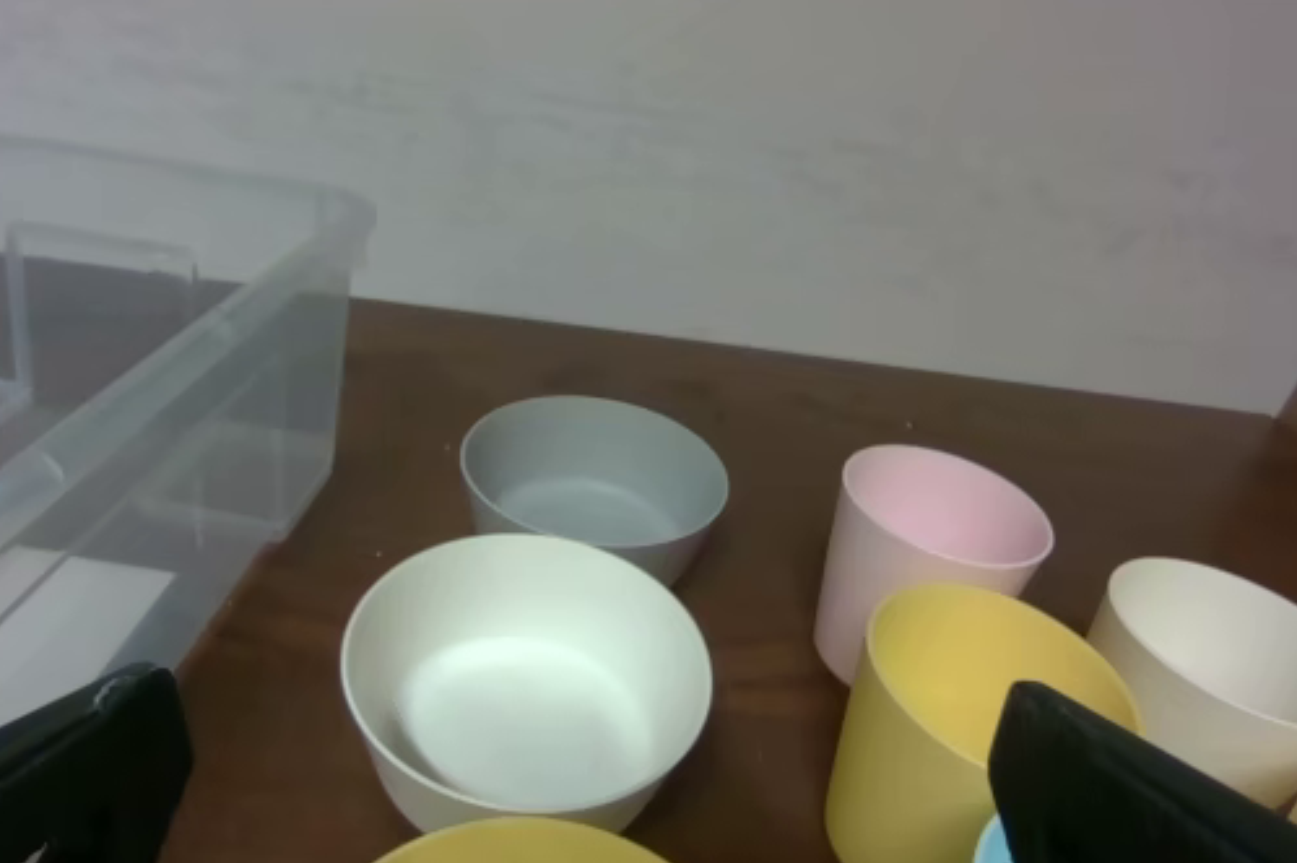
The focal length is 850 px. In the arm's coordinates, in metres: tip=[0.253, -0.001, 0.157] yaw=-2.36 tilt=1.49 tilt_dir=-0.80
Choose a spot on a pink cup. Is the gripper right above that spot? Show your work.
Pink cup: at (939, 521)
Going straight down, the gripper lands: below the picture
Gap right in the picture ≈ 0.158 m
Gap up in the picture ≈ 0.223 m
Picture right, in the arm's axes = (cos(yaw), sin(yaw)) = (cos(-2.36), sin(-2.36)) = (-0.710, -0.704)
Picture up, in the arm's axes = (-sin(yaw), cos(yaw)) = (0.704, -0.710)
Move = gap right * picture right + gap up * picture up = 0.158 * (-0.710, -0.704) + 0.223 * (0.704, -0.710) = (0.045, -0.270) m
Goal = tip + move = (0.253, -0.001) + (0.045, -0.270) = (0.298, -0.271) m
Distance to move = sqrt(0.045^2 + (-0.270)^2) = 0.274 m
Lined up (within 0.02 m)? 0.274 >= 0.02, so no
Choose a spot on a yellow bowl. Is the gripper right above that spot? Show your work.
Yellow bowl: at (518, 859)
Going straight down, the gripper lands: below the picture
Gap right in the picture ≈ -0.006 m
Gap up in the picture ≈ 0.071 m
Picture right, in the arm's axes = (cos(yaw), sin(yaw)) = (cos(-2.36), sin(-2.36)) = (-0.710, -0.704)
Picture up, in the arm's axes = (-sin(yaw), cos(yaw)) = (0.704, -0.710)
Move = gap right * picture right + gap up * picture up = -0.006 * (-0.710, -0.704) + 0.071 * (0.704, -0.710) = (0.054, -0.046) m
Goal = tip + move = (0.253, -0.001) + (0.054, -0.046) = (0.307, -0.047) m
Distance to move = sqrt(0.054^2 + (-0.046)^2) = 0.071 m
Lined up (within 0.02 m)? 0.071 >= 0.02, so no
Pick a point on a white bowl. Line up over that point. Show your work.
White bowl: at (523, 648)
Going straight down, the gripper lands: below the picture
Gap right in the picture ≈ -0.010 m
Gap up in the picture ≈ 0.173 m
Picture right, in the arm's axes = (cos(yaw), sin(yaw)) = (cos(-2.36), sin(-2.36)) = (-0.710, -0.704)
Picture up, in the arm's axes = (-sin(yaw), cos(yaw)) = (0.704, -0.710)
Move = gap right * picture right + gap up * picture up = -0.010 * (-0.710, -0.704) + 0.173 * (0.704, -0.710) = (0.129, -0.116) m
Goal = tip + move = (0.253, -0.001) + (0.129, -0.116) = (0.382, -0.117) m
Distance to move = sqrt(0.129^2 + (-0.116)^2) = 0.173 m
Lined up to begin with (within 0.02 m)? 0.173 >= 0.02, so no
